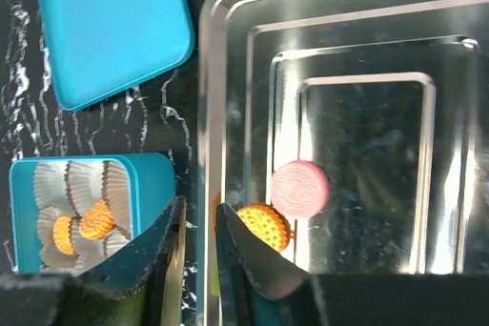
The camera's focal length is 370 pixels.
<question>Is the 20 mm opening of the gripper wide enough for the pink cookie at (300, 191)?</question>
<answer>no</answer>
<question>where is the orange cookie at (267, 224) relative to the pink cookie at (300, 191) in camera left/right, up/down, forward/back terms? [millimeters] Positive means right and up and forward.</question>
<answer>(-23, -27, 12)</answer>
